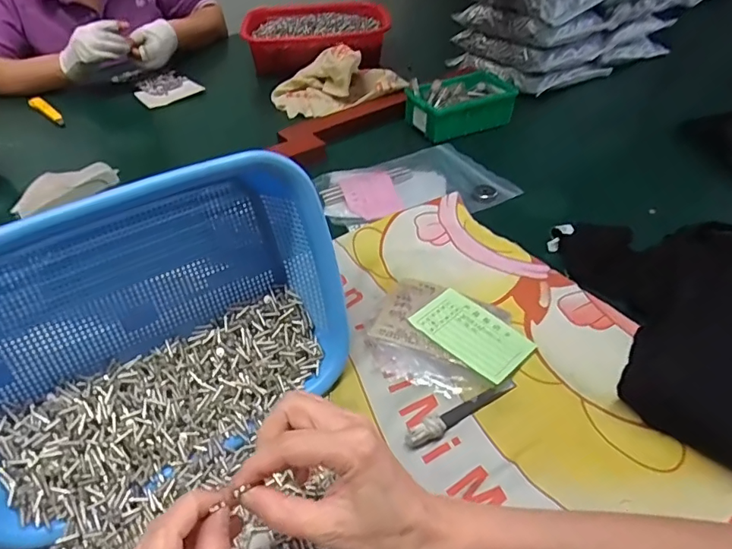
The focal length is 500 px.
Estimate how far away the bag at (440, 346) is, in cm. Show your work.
Edges: (376, 312), (512, 372)
Actual size ~ 13.3 cm
Size in the image = sqrt((512 - 376)**2 + (372 - 312)**2) = 149 px
Depth = focal length * actual size / size in the image = 500 * 13.3 / 149 = 44.6 cm
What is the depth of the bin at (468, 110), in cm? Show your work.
Edges: (406, 119), (518, 90)
Actual size ~ 17.6 cm
Size in the image = sqrt((518 - 406)**2 + (119 - 90)**2) = 116 px
Depth = focal length * actual size / size in the image = 500 * 17.6 / 116 = 75.9 cm
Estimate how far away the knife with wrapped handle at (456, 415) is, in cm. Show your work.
Edges: (408, 448), (509, 379)
Actual size ~ 9.7 cm
Size in the image = sqrt((509 - 408)**2 + (448 - 379)**2) = 122 px
Depth = focal length * actual size / size in the image = 500 * 9.7 / 122 = 39.8 cm
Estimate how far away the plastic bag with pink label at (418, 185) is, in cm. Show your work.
Edges: (325, 214), (520, 189)
Actual size ~ 25.6 cm
Size in the image = sqrt((520 - 325)**2 + (214 - 189)**2) = 197 px
Depth = focal length * actual size / size in the image = 500 * 25.6 / 197 = 65.0 cm
